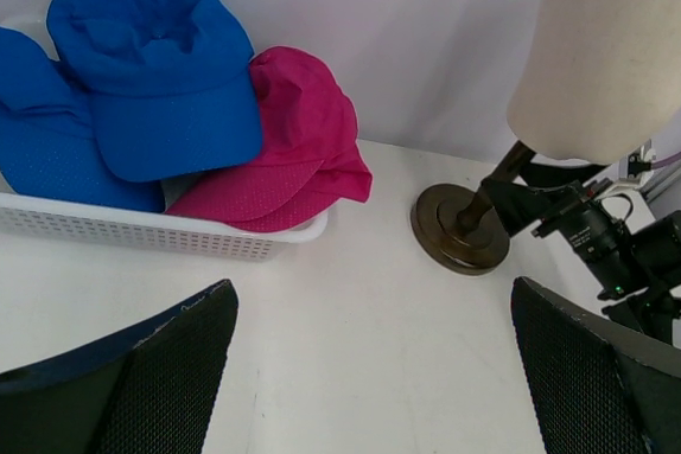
If the robot picked up the blue cloth at pixel [161, 55], it would carry it to the basket at pixel [19, 215] by moving it to the left in the frame.
To place the magenta perforated cloth baseball cap at pixel [309, 165] at the blue cloth at pixel [161, 55], the robot would have to move it horizontally to the left in the image.
The blue cloth at pixel [161, 55] is the target; the vertical direction the basket at pixel [19, 215] needs to travel in the image is up.
